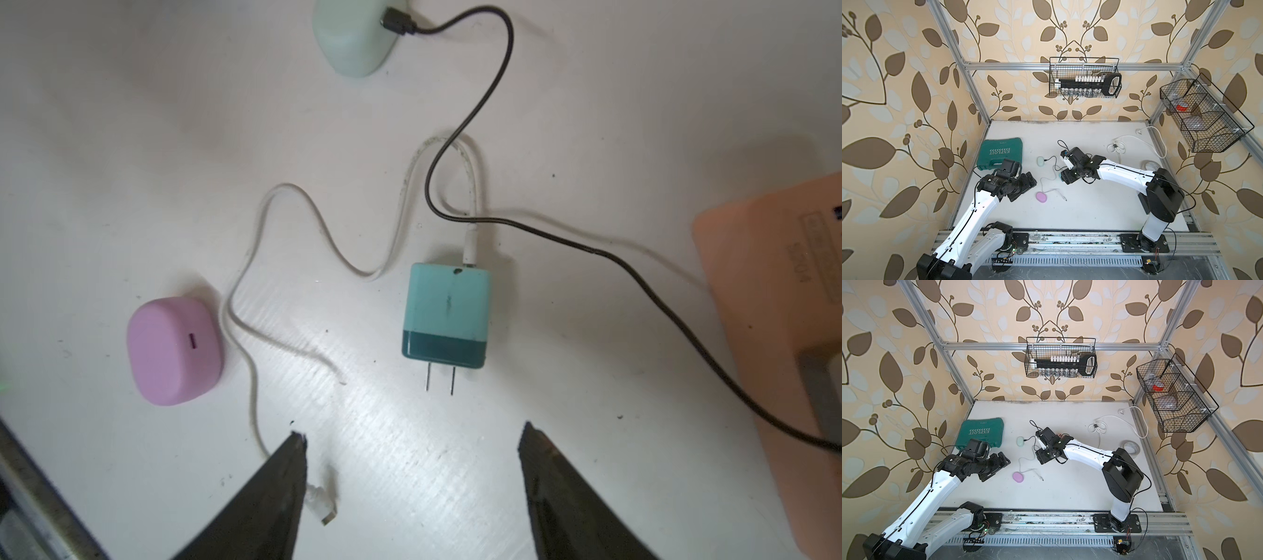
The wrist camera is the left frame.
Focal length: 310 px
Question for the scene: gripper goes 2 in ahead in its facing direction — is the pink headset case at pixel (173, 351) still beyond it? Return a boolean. True
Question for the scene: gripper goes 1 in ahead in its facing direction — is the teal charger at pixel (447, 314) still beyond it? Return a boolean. True
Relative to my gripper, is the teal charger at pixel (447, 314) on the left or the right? Right, I think.
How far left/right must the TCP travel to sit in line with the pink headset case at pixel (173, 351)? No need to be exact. Approximately 13 cm left.
